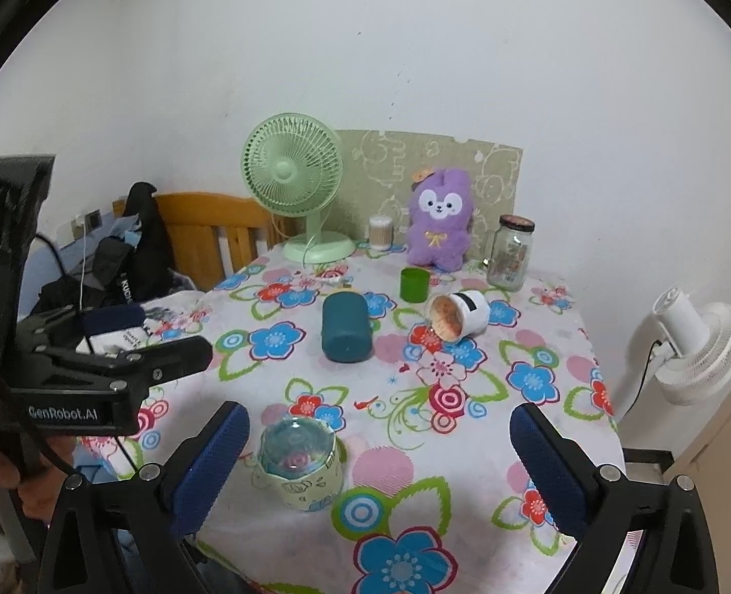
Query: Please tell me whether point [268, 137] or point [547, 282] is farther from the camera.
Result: Point [547, 282]
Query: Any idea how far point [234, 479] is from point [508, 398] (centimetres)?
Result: 32.3 cm
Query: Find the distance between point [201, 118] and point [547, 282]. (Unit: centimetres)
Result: 107.6 cm
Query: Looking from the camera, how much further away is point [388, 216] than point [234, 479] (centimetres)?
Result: 50.5 cm
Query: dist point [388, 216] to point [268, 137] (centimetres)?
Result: 34.9 cm
